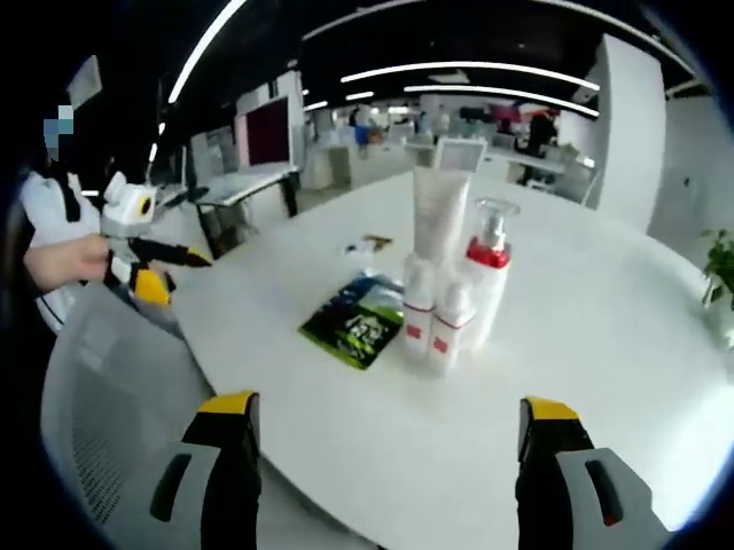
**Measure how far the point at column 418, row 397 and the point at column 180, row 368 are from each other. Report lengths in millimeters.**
327 mm

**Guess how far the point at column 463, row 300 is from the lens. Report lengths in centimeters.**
17.7 cm

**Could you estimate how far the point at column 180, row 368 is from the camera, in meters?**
0.246 m

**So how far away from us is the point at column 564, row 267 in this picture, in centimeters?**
37.8 cm

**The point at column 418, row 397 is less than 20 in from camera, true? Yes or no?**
yes

